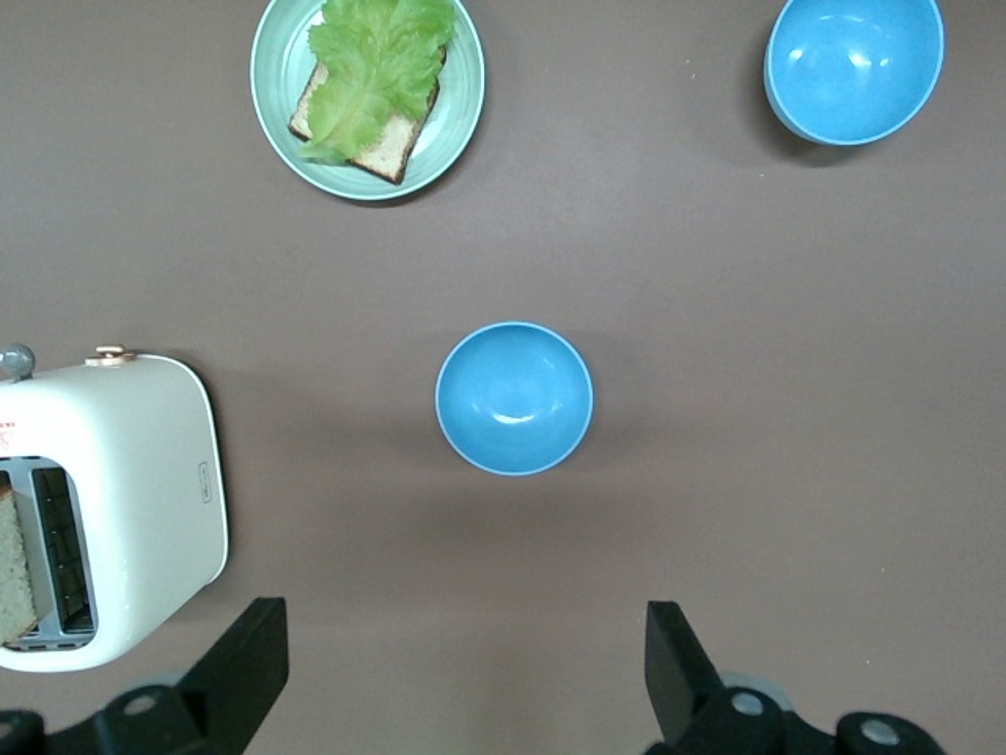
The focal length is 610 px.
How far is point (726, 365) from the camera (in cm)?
56.2
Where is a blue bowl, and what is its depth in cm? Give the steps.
Position in the image: (514, 392)
Edge pixels: (436, 399), (591, 399)
Span in the image = 591 - 436 = 155 px
Physical span ≈ 13.5 cm
Distance from the camera = focal length × physical span / span in the image = 610 × 13.5 / 155 = 53.1 cm
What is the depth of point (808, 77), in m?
0.514
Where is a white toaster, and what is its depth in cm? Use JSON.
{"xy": [110, 456], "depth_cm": 43.0}
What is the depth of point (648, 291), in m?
0.554
